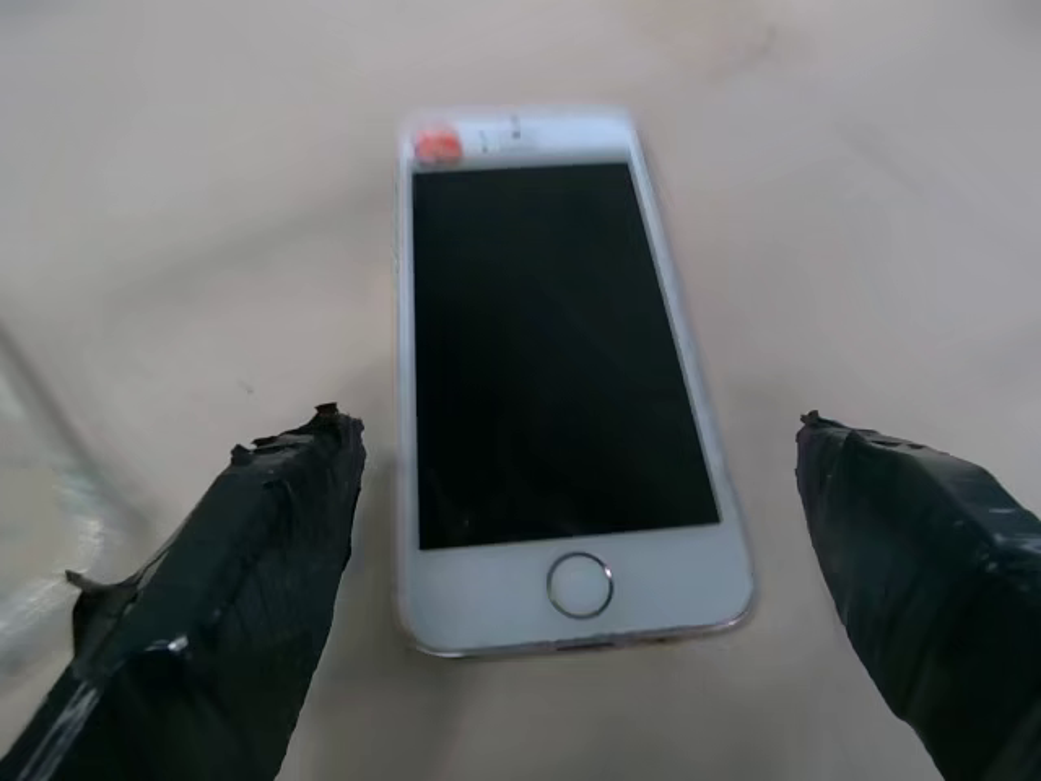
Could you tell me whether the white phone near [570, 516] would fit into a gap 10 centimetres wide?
yes
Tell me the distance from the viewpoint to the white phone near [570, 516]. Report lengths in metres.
Close to 0.104 metres.
